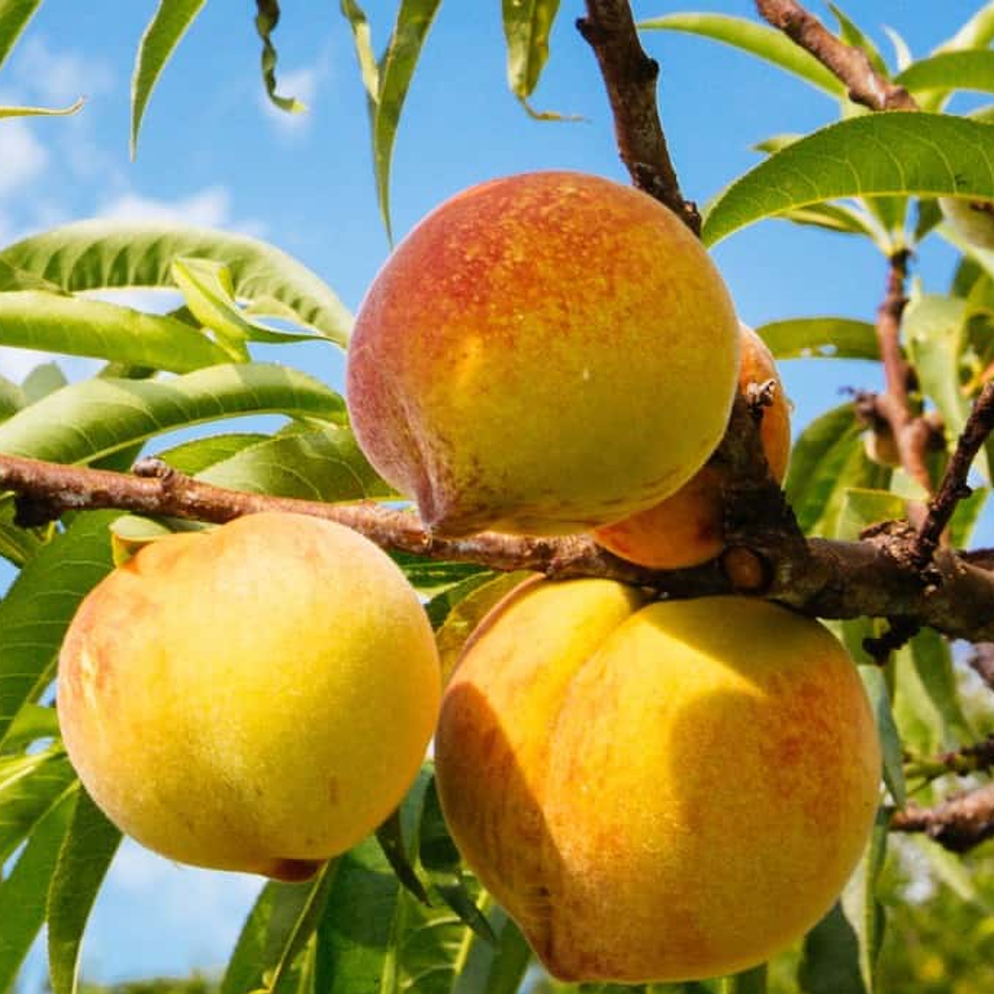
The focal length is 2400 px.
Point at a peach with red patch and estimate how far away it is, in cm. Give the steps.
Pixel: (541, 357)
Edge pixels: (353, 428), (723, 285)
Apparent size = sqrt((723 - 353)^2 + (428 - 285)^2) = 397 px
Actual size: about 6.2 cm
Distance = focal length * actual size / apparent size = 2400 * 6.2 / 397 = 37.5 cm
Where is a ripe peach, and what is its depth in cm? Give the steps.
Pixel: (655, 778)
Edge pixels: (438, 726), (867, 826)
Apparent size = sqrt((867 - 438)^2 + (826 - 726)^2) = 441 px
Actual size: about 7.5 cm
Distance = focal length * actual size / apparent size = 2400 * 7.5 / 441 = 40.8 cm
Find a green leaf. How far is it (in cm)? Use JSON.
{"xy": [90, 443], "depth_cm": 46.4}
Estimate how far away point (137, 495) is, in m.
0.429
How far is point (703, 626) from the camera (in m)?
0.420
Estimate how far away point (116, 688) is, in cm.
39.1
